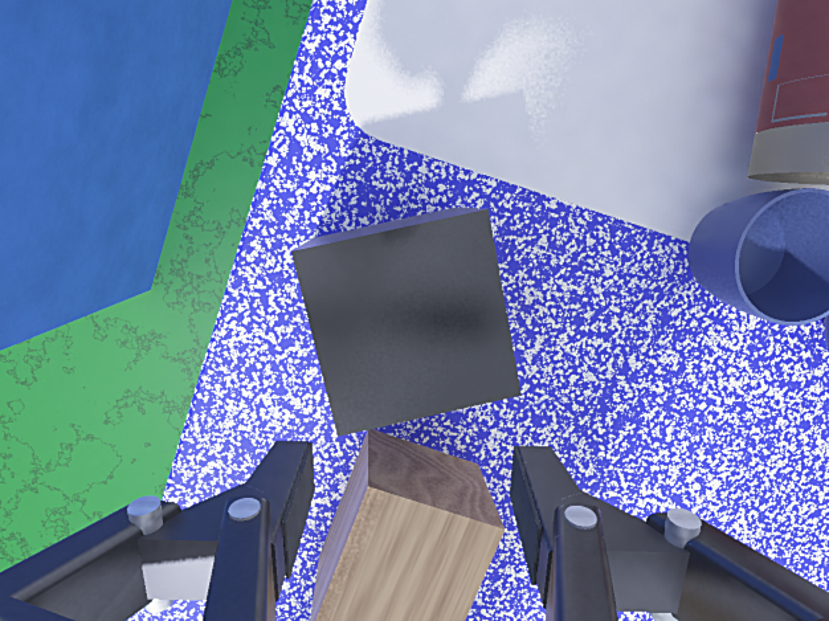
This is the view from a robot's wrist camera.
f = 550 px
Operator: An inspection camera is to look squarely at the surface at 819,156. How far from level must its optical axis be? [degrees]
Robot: About 29°
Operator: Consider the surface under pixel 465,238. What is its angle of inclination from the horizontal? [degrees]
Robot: About 0°
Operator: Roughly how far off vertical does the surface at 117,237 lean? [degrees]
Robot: About 0°
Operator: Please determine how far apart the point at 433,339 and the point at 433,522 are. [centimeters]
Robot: About 6.8 centimeters
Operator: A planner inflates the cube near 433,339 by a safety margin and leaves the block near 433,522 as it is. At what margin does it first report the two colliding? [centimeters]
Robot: About 2.4 centimeters
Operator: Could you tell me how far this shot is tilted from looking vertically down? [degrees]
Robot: About 12°
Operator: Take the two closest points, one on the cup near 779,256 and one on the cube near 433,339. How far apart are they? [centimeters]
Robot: About 8.5 centimeters
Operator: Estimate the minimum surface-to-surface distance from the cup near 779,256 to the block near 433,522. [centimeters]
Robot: About 11.5 centimeters
